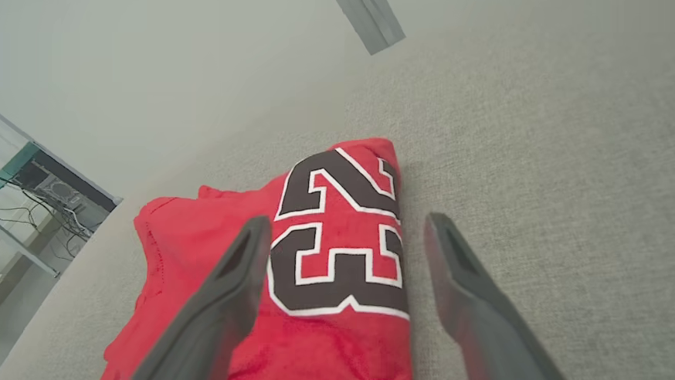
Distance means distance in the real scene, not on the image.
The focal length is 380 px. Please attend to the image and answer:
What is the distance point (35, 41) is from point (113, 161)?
0.343m

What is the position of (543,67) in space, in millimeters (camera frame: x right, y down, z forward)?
(120, -72, 220)

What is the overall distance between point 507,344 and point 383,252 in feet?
0.319

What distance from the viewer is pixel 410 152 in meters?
0.239

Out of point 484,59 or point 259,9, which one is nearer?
point 484,59

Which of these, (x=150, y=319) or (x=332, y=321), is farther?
(x=150, y=319)

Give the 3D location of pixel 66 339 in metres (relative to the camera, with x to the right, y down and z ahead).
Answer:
(-0.281, 0.155, 0.391)

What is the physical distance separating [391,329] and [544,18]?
0.777 ft

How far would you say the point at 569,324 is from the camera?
12.9cm

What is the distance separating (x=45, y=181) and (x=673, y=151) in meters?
1.867

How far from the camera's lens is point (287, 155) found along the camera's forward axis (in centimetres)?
35.2

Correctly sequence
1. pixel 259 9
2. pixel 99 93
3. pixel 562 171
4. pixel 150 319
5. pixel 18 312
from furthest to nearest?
pixel 18 312 → pixel 99 93 → pixel 259 9 → pixel 150 319 → pixel 562 171

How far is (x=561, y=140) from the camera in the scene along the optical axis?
0.177m

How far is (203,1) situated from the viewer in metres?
0.692

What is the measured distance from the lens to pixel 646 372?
0.359ft

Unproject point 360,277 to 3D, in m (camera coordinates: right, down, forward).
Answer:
(0.009, 0.036, 0.157)

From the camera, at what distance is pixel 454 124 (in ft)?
0.759

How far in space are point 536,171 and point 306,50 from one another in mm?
627

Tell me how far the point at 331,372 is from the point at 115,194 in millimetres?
1215

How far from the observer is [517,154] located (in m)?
0.187

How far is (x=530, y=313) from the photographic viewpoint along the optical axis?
0.138 metres

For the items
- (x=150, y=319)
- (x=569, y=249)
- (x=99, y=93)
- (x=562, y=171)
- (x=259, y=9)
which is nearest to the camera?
(x=569, y=249)
